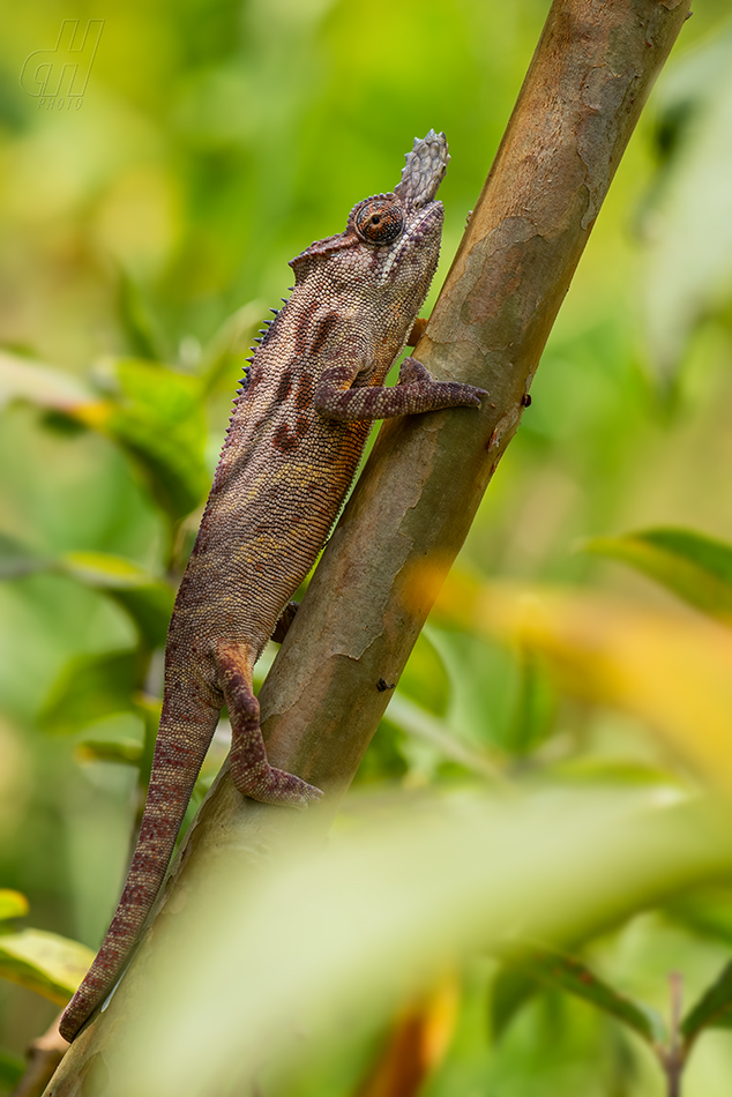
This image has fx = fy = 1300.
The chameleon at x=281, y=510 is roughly 2.9cm across.
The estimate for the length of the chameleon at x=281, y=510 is 22.9cm.
